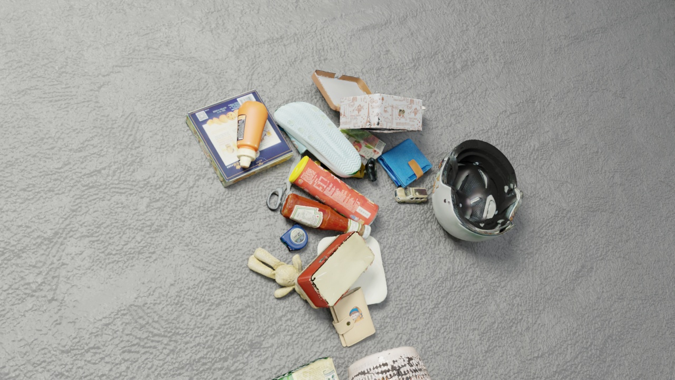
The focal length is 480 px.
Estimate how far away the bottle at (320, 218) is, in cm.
109.7
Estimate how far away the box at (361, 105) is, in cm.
119.3
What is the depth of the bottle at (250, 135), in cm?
106.2
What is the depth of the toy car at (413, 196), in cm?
124.8
